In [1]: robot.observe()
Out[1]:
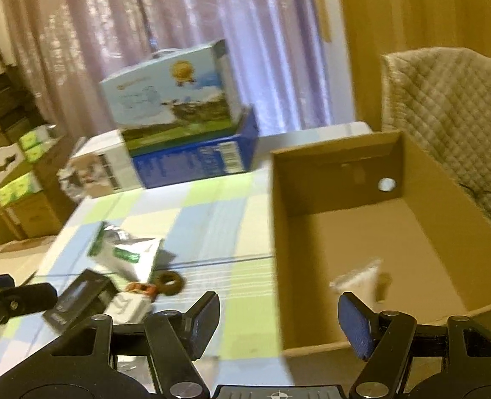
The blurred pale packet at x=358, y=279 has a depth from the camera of 35.7 centimeters.
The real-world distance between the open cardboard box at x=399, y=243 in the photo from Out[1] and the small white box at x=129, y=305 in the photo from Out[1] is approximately 40.2 centimeters.
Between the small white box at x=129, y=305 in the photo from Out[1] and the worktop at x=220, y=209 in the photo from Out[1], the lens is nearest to the small white box.
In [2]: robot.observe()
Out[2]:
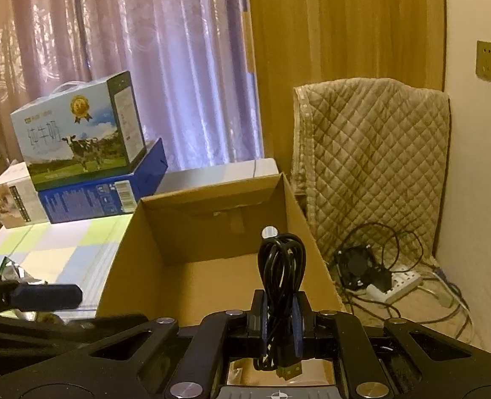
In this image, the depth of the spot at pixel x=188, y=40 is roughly 138.6 centimeters.
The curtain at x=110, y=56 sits 142.2 centimeters from the camera.
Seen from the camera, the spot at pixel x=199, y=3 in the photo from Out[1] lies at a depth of 137.1 centimeters.
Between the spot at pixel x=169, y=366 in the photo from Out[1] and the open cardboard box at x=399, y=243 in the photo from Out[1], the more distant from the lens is the open cardboard box at x=399, y=243 in the photo from Out[1].
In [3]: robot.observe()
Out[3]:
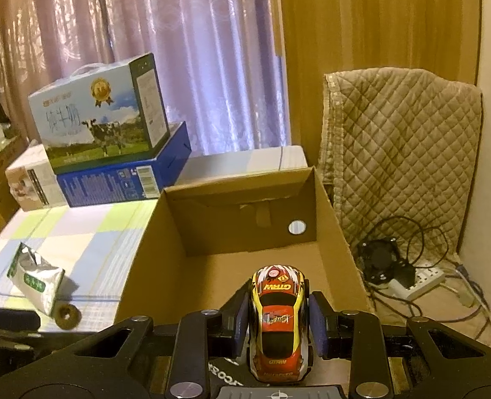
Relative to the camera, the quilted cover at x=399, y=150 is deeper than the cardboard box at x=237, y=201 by 25.4 centimeters.
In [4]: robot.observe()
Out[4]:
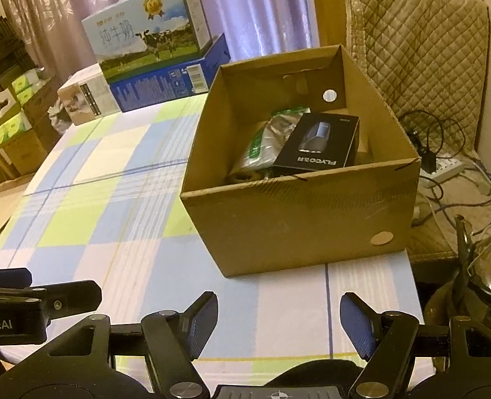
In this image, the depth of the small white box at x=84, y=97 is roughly 78.2 centimeters.
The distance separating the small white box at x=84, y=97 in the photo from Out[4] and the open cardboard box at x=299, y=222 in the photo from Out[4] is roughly 77.5 centimeters.
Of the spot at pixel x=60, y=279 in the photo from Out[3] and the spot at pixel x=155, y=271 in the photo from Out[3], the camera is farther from the spot at pixel x=60, y=279 in the photo from Out[3].
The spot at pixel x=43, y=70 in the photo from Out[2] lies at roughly 141.5 centimeters from the camera.
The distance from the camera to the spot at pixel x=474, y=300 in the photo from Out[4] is 42.0 centimeters.
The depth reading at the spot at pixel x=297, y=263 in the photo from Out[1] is 43.9 centimeters.
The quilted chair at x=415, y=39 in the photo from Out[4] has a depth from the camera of 67.6 centimeters.
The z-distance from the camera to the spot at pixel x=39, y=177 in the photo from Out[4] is 70.5 centimeters.
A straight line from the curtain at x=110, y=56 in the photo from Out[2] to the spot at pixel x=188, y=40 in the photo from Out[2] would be 42.6 centimeters long.
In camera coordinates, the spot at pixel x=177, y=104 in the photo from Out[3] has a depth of 158.5 centimeters.
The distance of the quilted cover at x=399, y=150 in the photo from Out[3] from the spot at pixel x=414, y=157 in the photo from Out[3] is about 4.7 centimeters.
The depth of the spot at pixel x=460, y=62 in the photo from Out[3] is 60.2 centimeters.
